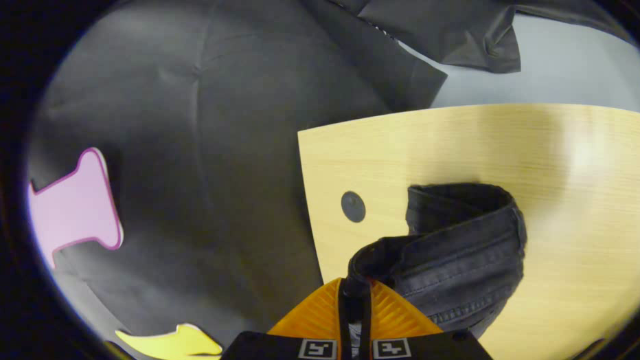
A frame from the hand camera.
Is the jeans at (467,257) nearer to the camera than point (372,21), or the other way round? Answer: The jeans at (467,257).
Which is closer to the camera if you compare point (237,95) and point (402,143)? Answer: Point (402,143).
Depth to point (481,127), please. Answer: 171 mm.
